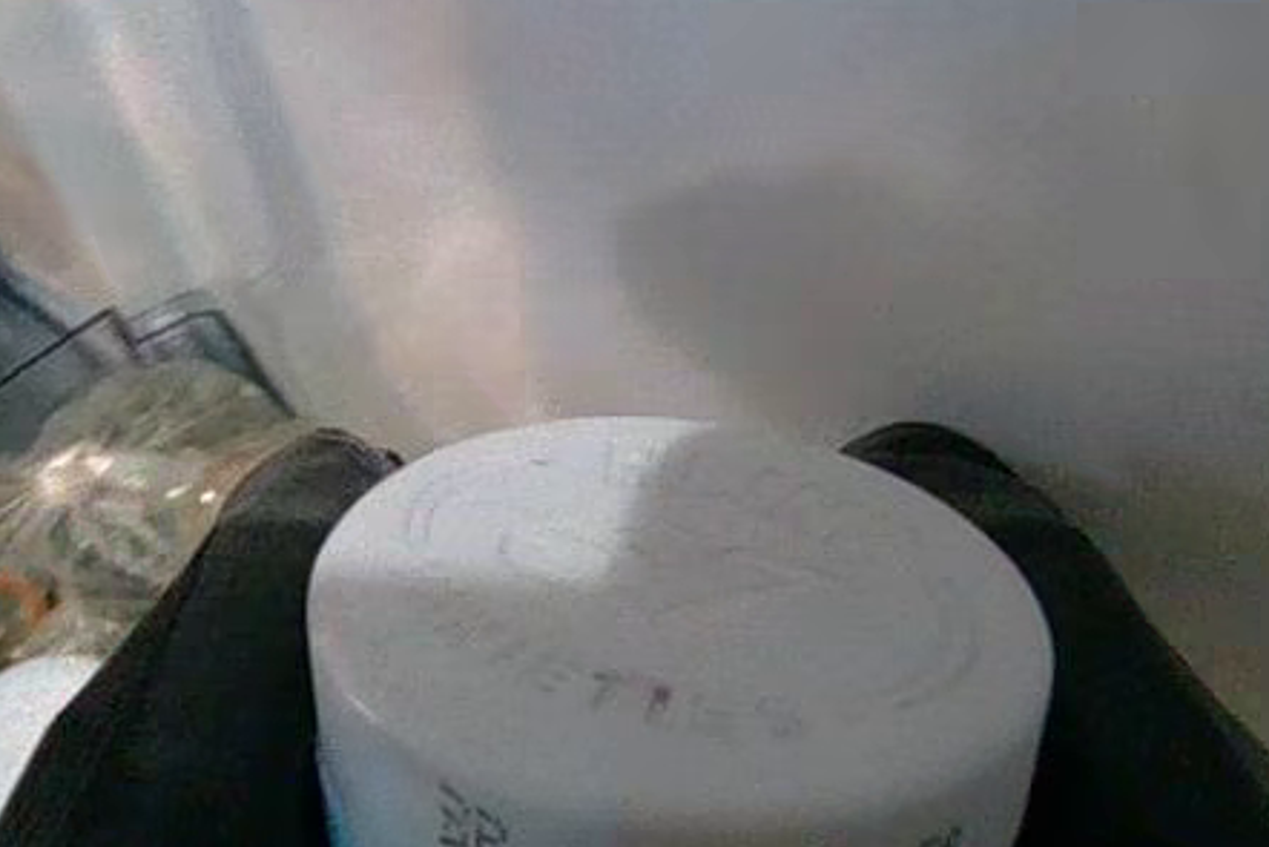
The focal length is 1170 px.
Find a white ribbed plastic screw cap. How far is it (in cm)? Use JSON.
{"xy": [681, 696], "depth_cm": 5.8}
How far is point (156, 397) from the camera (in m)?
0.339
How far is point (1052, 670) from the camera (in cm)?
6.0
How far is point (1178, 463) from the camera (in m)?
0.080
